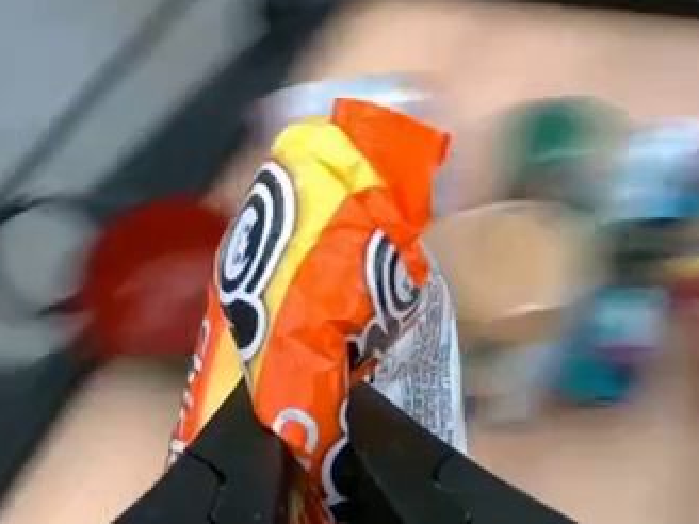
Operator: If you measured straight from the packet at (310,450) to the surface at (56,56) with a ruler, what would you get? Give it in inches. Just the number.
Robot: 93
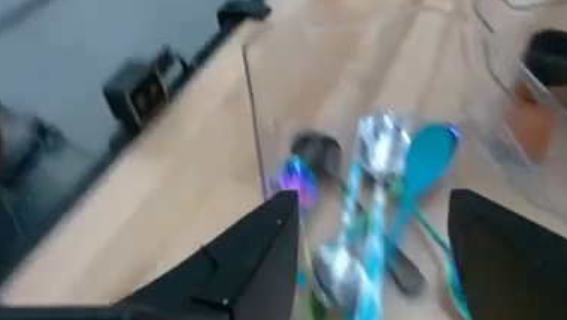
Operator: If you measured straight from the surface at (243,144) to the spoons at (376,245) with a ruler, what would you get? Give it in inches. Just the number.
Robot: 6
